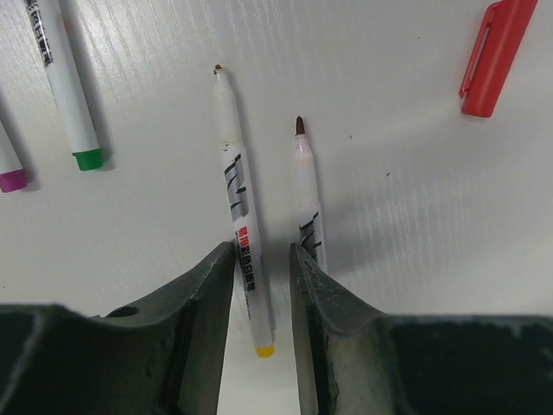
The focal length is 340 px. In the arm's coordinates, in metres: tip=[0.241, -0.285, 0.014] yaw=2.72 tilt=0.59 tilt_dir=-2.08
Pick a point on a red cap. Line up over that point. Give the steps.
Red cap: pixel (505, 21)
Spot straight below the gripper: (278, 250)
Gap right in the image ≈ 0.080 m
Gap up in the image ≈ 0.090 m
Image right, in the arm's axes = (cos(yaw), sin(yaw)) = (cos(2.72), sin(2.72)) = (-0.912, 0.409)
Image up, in the arm's axes = (-sin(yaw), cos(yaw)) = (-0.409, -0.912)
Move = gap right · image right + gap up · image up = 0.080 · (-0.912, 0.409) + 0.090 · (-0.409, -0.912) = (-0.110, -0.049) m
Target = tip + move = (0.241, -0.285) + (-0.110, -0.049) = (0.131, -0.334) m
Distance to move = √((-0.110)² + (-0.049)²) = 0.120 m
Lined up already (within 0.02 m)? 0.120 ≥ 0.02, so no
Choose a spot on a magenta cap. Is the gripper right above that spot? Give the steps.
Magenta cap: pixel (14, 181)
Spot straight below the gripper: (278, 250)
Gap right in the image ≈ -0.106 m
Gap up in the image ≈ 0.035 m
Image right, in the arm's axes = (cos(yaw), sin(yaw)) = (cos(2.72), sin(2.72)) = (-0.912, 0.409)
Image up, in the arm's axes = (-sin(yaw), cos(yaw)) = (-0.409, -0.912)
Move = gap right · image right + gap up · image up = -0.106 · (-0.912, 0.409) + 0.035 · (-0.409, -0.912) = (0.082, -0.075) m
Target = tip + move = (0.241, -0.285) + (0.082, -0.075) = (0.323, -0.360) m
Distance to move = √(0.082² + (-0.075)²) = 0.111 m
Lined up (within 0.02 m)? 0.111 ≥ 0.02, so no
